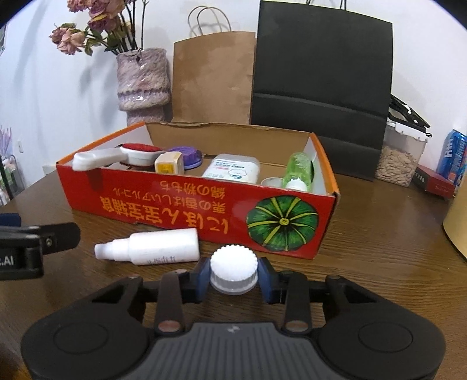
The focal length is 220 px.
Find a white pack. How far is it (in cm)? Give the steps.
Pixel: (233, 168)
Opposite edges: (209, 164), (259, 172)
Apparent span = √((259 - 209)² + (172 - 164)²) = 51 px
True span ≈ 6.0 cm
Distance from the camera = focal length × true span / apparent span = 220 × 6.0 / 51 = 25.9 cm
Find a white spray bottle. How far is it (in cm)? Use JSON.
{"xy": [151, 248], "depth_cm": 16.3}
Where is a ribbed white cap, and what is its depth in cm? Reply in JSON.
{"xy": [233, 267], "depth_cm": 13.3}
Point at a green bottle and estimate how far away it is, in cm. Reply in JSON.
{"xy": [297, 169], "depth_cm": 22.1}
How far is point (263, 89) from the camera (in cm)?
33.8
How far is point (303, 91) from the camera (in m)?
0.32
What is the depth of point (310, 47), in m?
0.28
